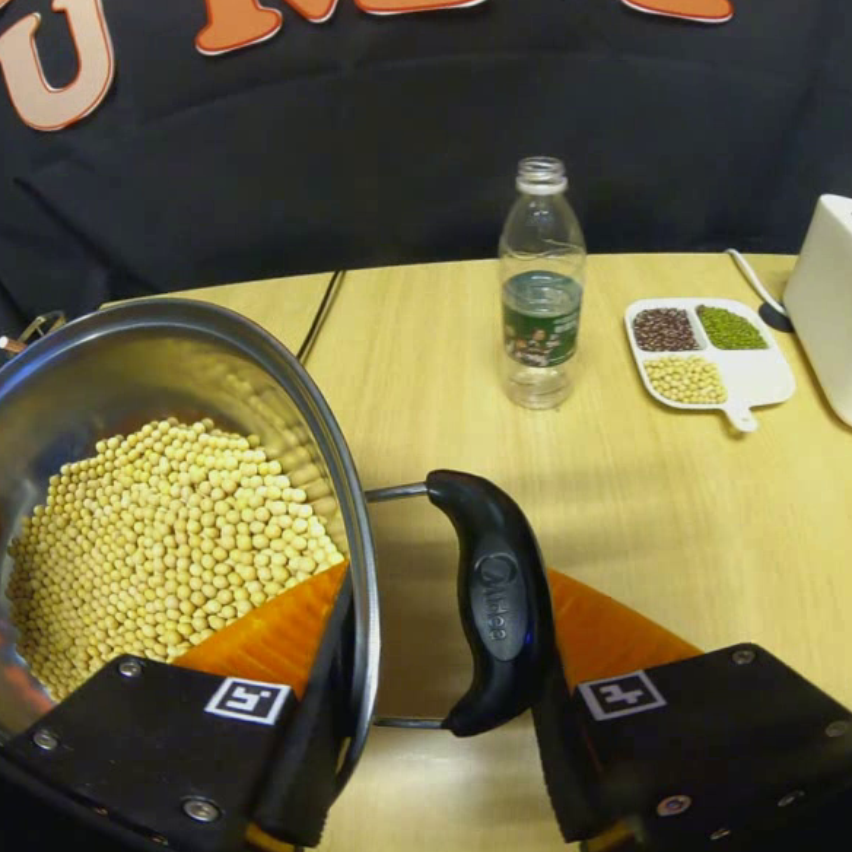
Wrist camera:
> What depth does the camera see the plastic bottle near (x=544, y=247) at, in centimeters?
29.1 centimeters.
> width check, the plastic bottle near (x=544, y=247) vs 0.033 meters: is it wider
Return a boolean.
True
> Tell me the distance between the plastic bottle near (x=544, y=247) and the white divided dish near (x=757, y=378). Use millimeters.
268 millimeters.
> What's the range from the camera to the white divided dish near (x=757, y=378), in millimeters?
366 millimeters.
